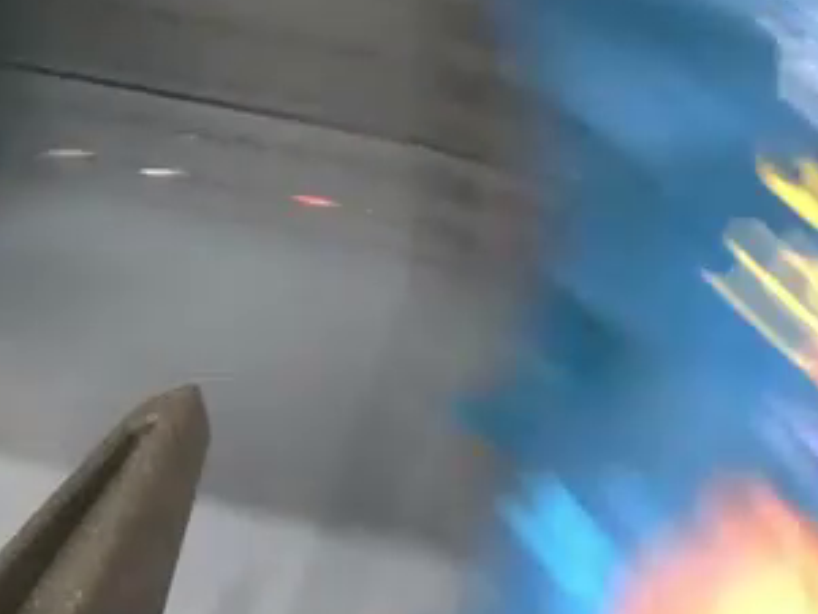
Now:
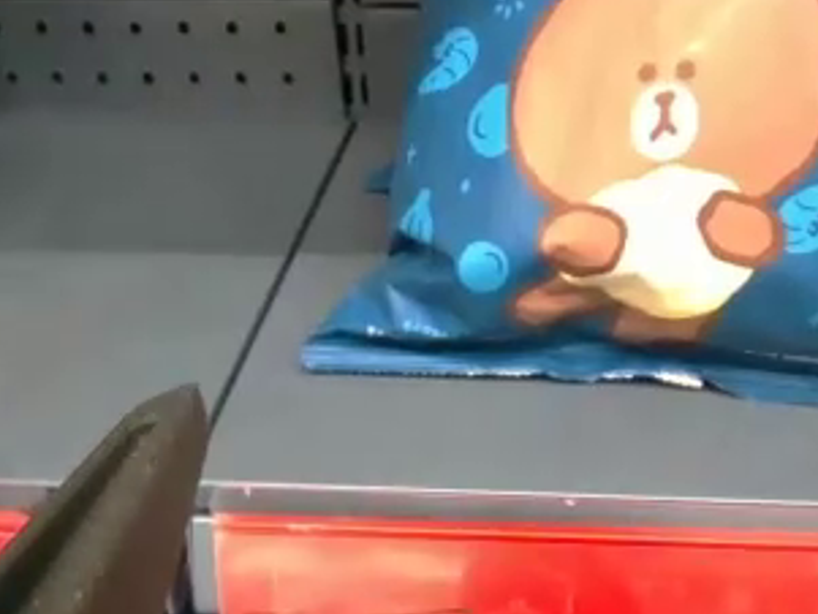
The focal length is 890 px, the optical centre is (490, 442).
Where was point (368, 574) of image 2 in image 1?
out of view
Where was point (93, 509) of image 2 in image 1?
on the gripper
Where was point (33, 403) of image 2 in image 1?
out of view
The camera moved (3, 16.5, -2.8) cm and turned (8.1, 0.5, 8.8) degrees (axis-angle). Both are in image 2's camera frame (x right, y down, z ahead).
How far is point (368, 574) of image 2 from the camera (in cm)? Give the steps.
Match in image 1: out of view, so can't triangulate
Depth ~ 24.9 cm
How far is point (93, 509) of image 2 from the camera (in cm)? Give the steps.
Match in image 1: it moves with the camera, so can't triangulate
Depth ~ 9.4 cm
